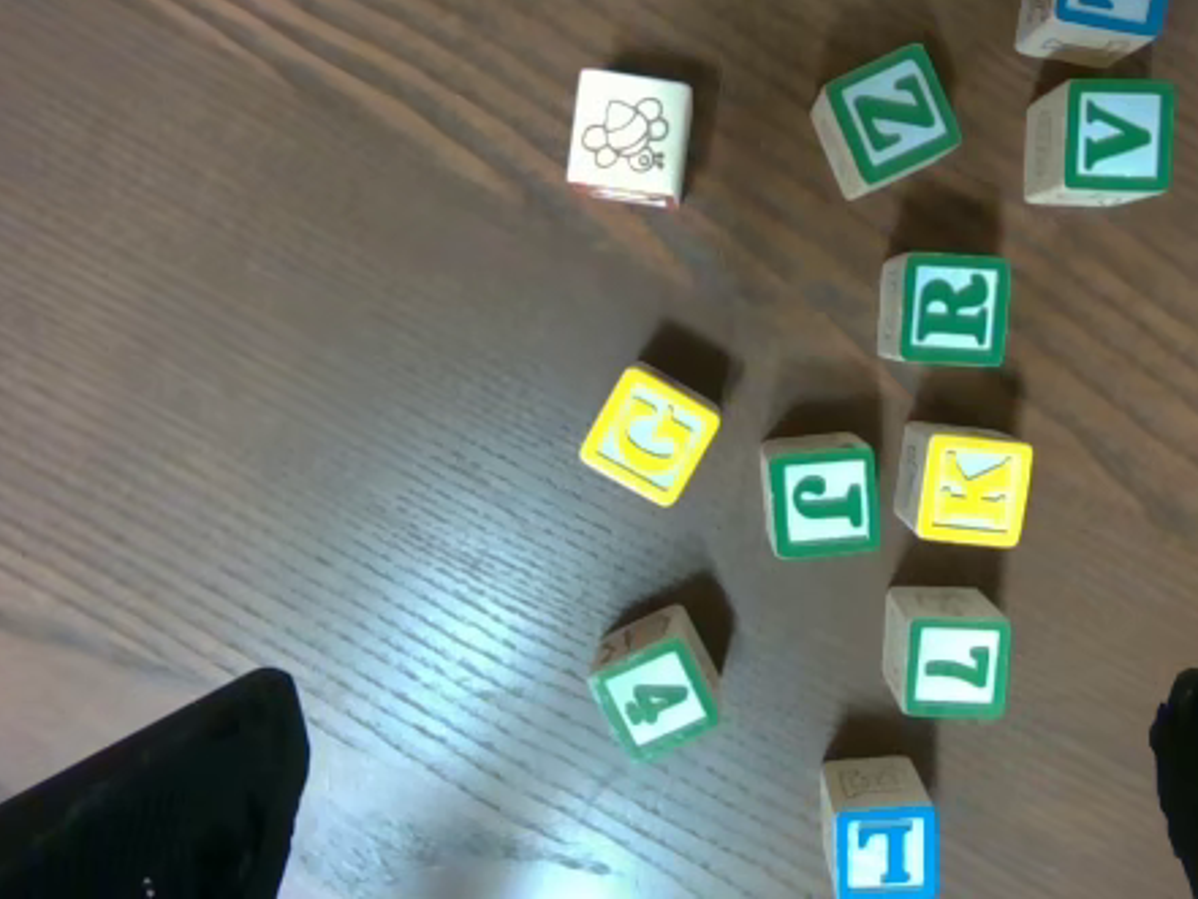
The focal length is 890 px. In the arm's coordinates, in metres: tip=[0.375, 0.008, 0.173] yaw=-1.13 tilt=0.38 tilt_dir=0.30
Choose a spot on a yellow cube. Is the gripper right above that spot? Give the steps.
Yellow cube: at (653, 427)
Spot straight below the gripper: (689, 489)
Gap right in the image ≈ -0.010 m
Gap up in the image ≈ 0.017 m
Image right, in the arm's axes = (cos(yaw), sin(yaw)) = (cos(-1.13), sin(-1.13)) = (0.427, -0.904)
Image up, in the arm's axes = (-sin(yaw), cos(yaw)) = (0.904, 0.427)
Move = gap right × image right + gap up × image up = -0.010 × (0.427, -0.904) + 0.017 × (0.904, 0.427) = (0.011, 0.016) m
Target = tip + move = (0.375, 0.008) + (0.011, 0.016) = (0.386, 0.024) m
Distance to move = √(0.011² + 0.016²) = 0.019 m
Lined up (within 0.02 m)? 0.019 < 0.02, so yes
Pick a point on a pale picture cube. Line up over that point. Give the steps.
Pale picture cube: at (637, 109)
Spot straight below the gripper: (689, 489)
Gap right in the image ≈ -0.015 m
Gap up in the image ≈ 0.102 m
Image right, in the arm's axes = (cos(yaw), sin(yaw)) = (cos(-1.13), sin(-1.13)) = (0.427, -0.904)
Image up, in the arm's axes = (-sin(yaw), cos(yaw)) = (0.904, 0.427)
Move = gap right × image right + gap up × image up = -0.015 × (0.427, -0.904) + 0.102 × (0.904, 0.427) = (0.086, 0.057) m
Target = tip + move = (0.375, 0.008) + (0.086, 0.057) = (0.461, 0.065) m
Distance to move = √(0.086² + 0.057²) = 0.103 m
Lined up already (within 0.02 m)? 0.103 ≥ 0.02, so no
